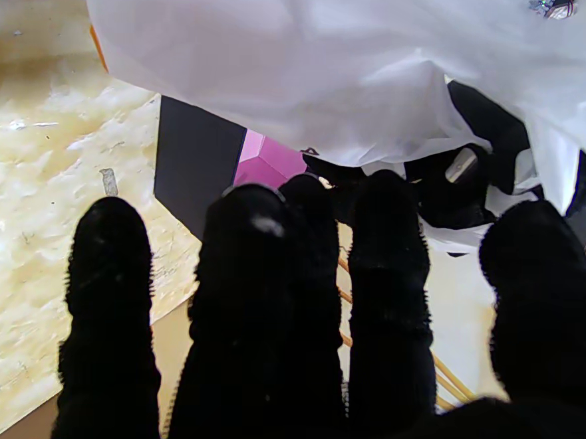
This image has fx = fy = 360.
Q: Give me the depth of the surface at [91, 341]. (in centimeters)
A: about 8.7 cm
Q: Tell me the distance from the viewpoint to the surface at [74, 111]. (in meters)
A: about 0.209 m
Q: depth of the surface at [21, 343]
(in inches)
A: about 12.1 in
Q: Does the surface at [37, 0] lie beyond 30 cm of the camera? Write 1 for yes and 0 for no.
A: 0
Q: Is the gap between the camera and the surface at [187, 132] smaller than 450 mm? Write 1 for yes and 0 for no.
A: 1
